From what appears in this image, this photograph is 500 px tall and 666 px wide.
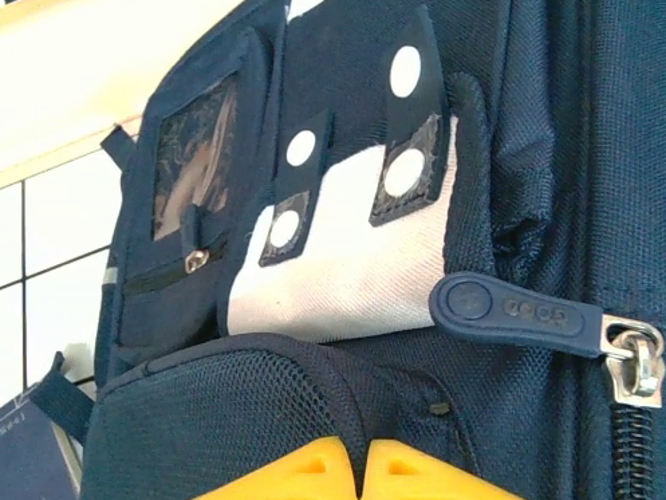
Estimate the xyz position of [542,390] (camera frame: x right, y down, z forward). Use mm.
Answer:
(42, 28, 103)

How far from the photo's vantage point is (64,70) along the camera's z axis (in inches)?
17.01

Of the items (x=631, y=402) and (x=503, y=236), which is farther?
(x=503, y=236)

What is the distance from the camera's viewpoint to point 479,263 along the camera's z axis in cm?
11.1

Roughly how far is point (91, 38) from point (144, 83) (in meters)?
0.05

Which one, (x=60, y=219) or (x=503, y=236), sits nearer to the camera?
(x=503, y=236)

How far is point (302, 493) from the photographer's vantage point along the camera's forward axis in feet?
0.23

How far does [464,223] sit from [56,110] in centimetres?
44.3

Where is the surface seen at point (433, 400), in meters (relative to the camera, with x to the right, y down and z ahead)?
(0.022, 0.032, 0.111)

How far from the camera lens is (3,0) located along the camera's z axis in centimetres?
38.0

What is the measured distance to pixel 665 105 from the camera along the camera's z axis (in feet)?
0.39

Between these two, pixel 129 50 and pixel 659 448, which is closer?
pixel 659 448

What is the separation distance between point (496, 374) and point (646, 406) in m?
0.03

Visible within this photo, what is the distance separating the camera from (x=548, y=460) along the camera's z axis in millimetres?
97

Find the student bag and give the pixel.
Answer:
[345, 271]

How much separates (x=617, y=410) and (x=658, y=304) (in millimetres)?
22

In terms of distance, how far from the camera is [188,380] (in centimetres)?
12.4

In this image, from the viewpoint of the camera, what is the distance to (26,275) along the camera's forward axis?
1.392ft
